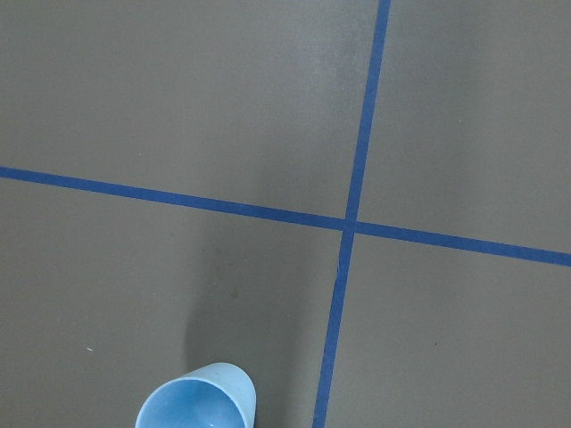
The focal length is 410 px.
**Using depth, how far is the point at (555, 149) from the point at (149, 184), in millimeters?**
Just about 347 mm.

**Find the distance between the point at (555, 149) and the camera. I need it in millimeters.**
Estimated at 338 mm.

**What's the camera depth reading for the point at (533, 208), in millimeters?**
The point at (533, 208) sits about 336 mm away.

**How far is the point at (415, 407) away from the point at (87, 398), in millimeters?**
Roughly 278 mm in a straight line.

**Measure how far the point at (358, 45) and the point at (509, 199) are from each other. I need it in millimeters.**
They're about 184 mm apart.

**Quick one: depth of the point at (509, 199), in millimeters?**
I'd say 338 mm.

